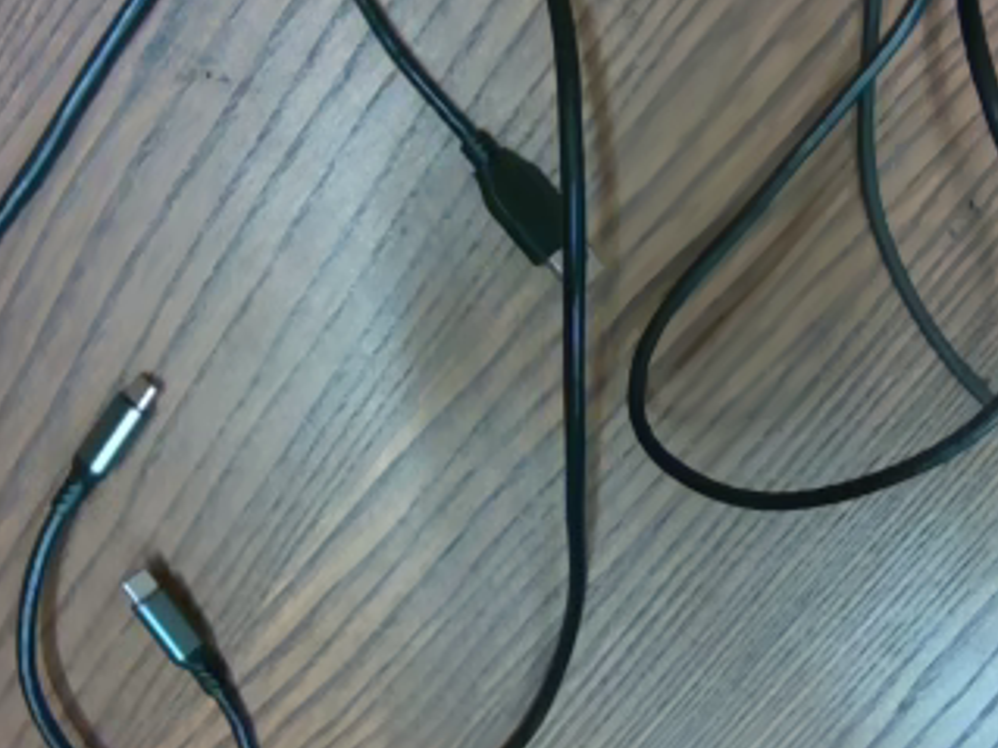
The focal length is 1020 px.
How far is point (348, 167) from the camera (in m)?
0.27
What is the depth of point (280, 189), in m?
0.27
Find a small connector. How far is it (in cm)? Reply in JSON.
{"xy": [123, 420], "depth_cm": 27.3}
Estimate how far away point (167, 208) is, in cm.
26.6
